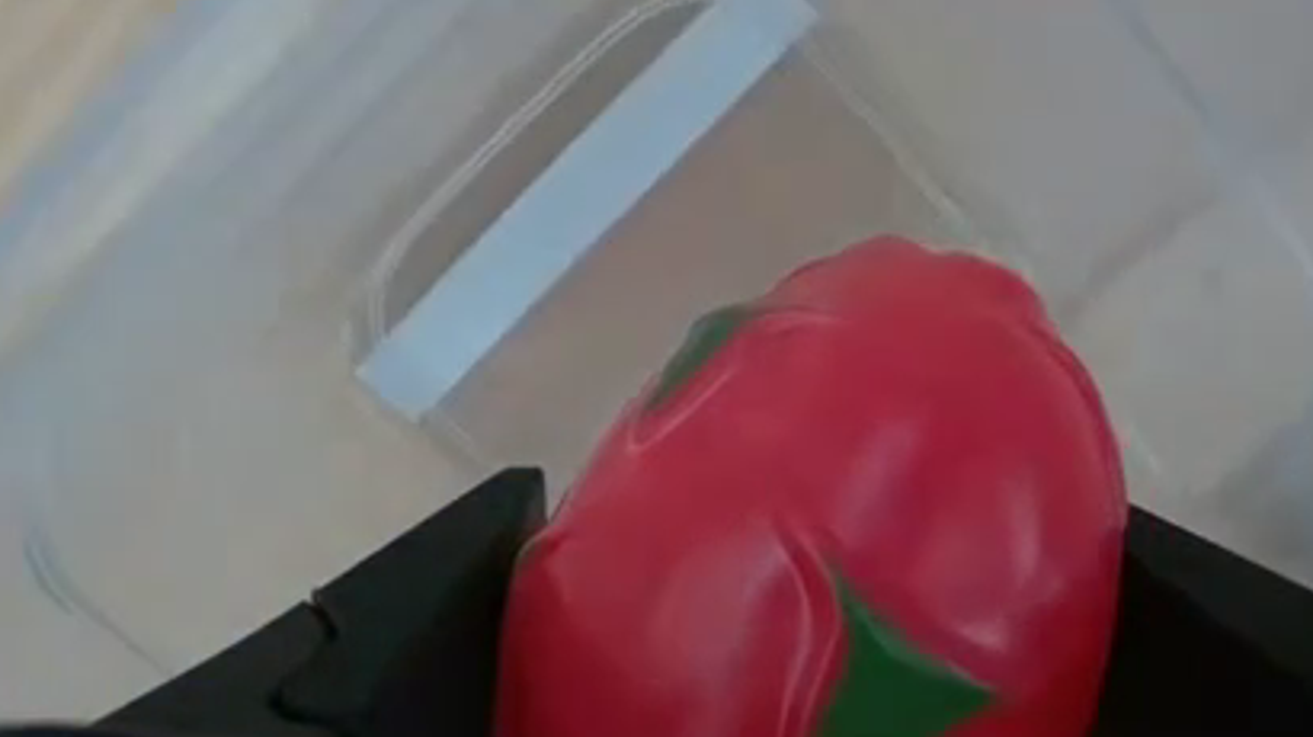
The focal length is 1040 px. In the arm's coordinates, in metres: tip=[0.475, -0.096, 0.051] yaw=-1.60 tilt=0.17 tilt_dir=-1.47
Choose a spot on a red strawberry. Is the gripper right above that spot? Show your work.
Red strawberry: pixel (815, 607)
Where the gripper would land: (792, 524)
Error right in the picture ≈ -0.007 m (as if seen from straight overhead; perspective puts the point's pixel right of the landing spot)
Error up in the picture ≈ 0.013 m (as if seen from straight overhead; perspective puts the point's pixel below the landing spot)
Picture right, in the arm's axes = (cos(yaw), sin(yaw)) = (cos(-1.60), sin(-1.60)) = (-0.029, -1.000)
Picture up, in the arm's axes = (-sin(yaw), cos(yaw)) = (1.000, -0.029)
Move = error right · picture right + error up · picture up = -0.007 · (-0.029, -1.000) + 0.013 · (1.000, -0.029) = (0.013, 0.007) m
Target = tip + move = (0.475, -0.096) + (0.013, 0.007) = (0.488, -0.089) m
Distance to move = √(0.013² + 0.007²) = 0.015 m
Lined up (within 0.02 m)? 0.015 < 0.02, so yes
